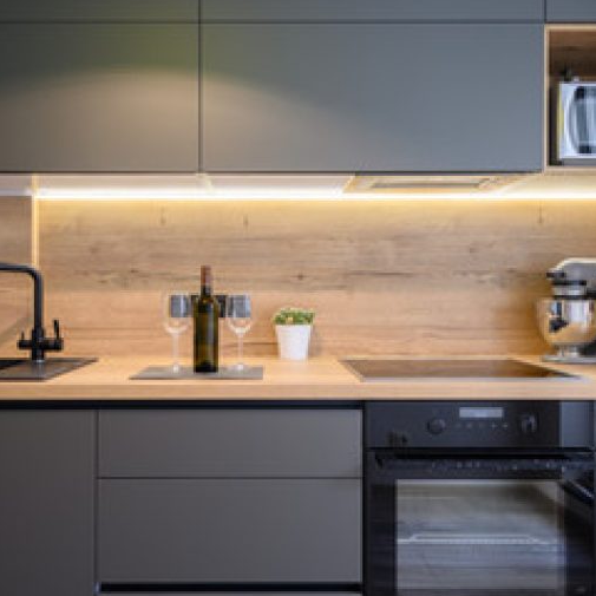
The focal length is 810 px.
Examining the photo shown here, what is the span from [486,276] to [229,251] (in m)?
0.86

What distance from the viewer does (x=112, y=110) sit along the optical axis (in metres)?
2.28

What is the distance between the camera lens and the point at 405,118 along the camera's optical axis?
2259mm

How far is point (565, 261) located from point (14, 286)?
1769 mm

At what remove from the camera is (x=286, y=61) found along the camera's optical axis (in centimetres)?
227

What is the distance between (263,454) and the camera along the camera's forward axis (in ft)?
6.65

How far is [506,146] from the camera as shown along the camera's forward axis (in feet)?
7.41

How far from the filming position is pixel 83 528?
205 centimetres

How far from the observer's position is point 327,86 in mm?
2269

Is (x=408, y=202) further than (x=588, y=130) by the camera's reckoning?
Yes

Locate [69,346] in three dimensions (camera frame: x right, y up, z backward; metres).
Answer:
(-0.75, -0.16, -2.71)

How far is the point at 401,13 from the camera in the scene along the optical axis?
7.43 feet

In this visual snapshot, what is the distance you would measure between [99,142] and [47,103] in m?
0.18

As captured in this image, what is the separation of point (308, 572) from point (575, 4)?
5.57ft

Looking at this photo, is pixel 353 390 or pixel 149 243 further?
pixel 149 243

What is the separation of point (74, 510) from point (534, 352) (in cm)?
154

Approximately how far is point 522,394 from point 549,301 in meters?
0.58

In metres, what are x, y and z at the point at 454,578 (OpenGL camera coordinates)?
(0.40, -0.71, -2.02)

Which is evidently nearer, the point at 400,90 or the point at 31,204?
the point at 400,90

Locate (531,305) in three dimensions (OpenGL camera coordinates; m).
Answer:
(0.78, -0.02, -2.70)

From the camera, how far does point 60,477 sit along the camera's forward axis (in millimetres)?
2052
